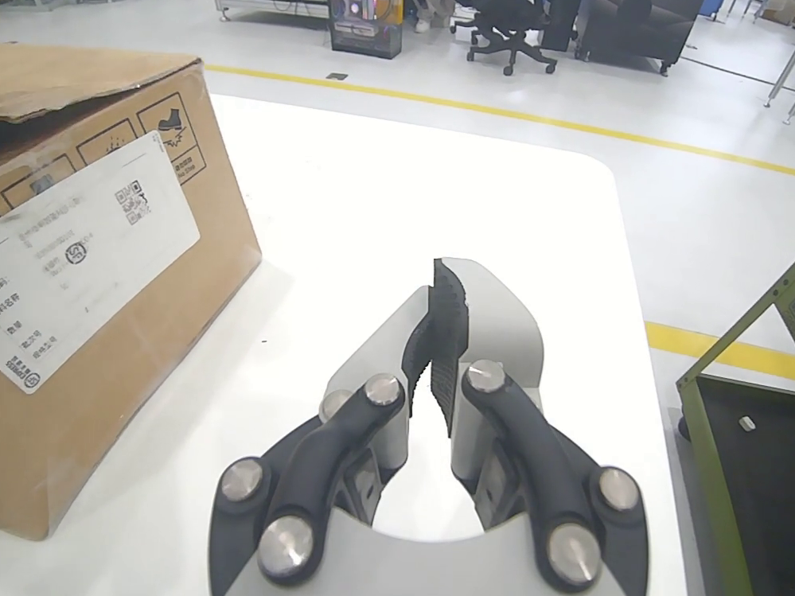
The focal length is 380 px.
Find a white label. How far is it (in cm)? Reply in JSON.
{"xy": [37, 281], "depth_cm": 17.0}
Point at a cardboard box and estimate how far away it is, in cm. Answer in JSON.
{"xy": [125, 269], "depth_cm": 21.6}
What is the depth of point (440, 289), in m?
0.121
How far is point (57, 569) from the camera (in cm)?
18.7
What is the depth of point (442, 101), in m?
2.333
